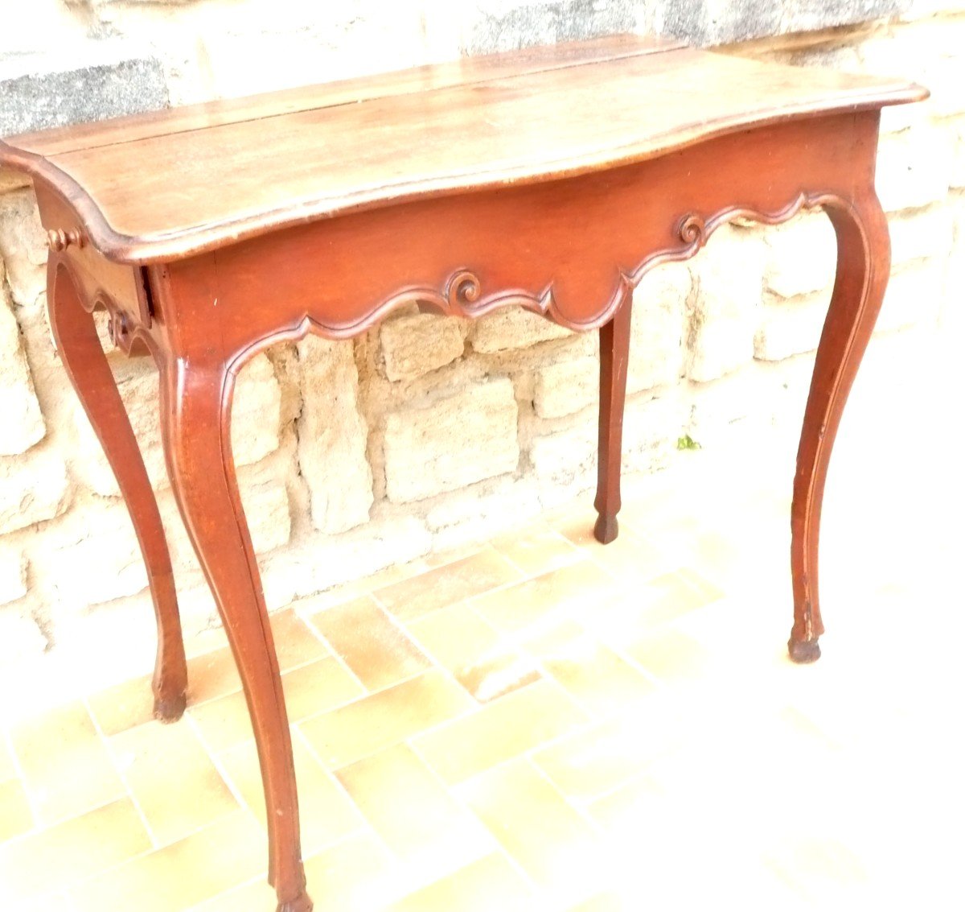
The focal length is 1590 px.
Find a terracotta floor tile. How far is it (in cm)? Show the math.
Position in the image: (384, 719)
Endpoints: (310, 744), (463, 690)
Size in pixels = √((463 − 310)² + (744 − 690)²) = 162 px
Actual size ≈ 19.0 cm
Depth = focal length × actual size / size in pixels = 1590 × 19.0 / 162 = 186.5 cm
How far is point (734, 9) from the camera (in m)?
2.041
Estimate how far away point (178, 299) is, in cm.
136.3
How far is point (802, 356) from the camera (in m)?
2.438
